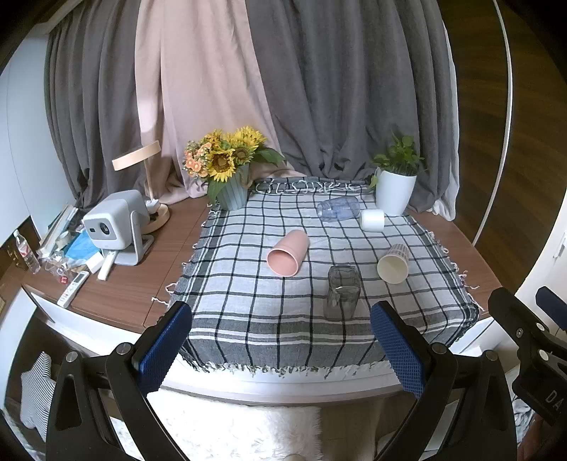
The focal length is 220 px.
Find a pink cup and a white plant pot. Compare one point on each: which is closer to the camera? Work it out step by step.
Pink cup: pixel (284, 258), depth ≈ 48.4 cm
White plant pot: pixel (394, 189), depth ≈ 61.5 cm
Depths: 48.4 < 61.5
Closer to the camera: pink cup
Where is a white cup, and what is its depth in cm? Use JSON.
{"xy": [392, 265], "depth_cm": 43.3}
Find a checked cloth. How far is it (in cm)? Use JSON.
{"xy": [254, 319], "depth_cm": 39.9}
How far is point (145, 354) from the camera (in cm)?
6.3
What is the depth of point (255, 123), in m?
0.684
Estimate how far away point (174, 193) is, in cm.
84.5
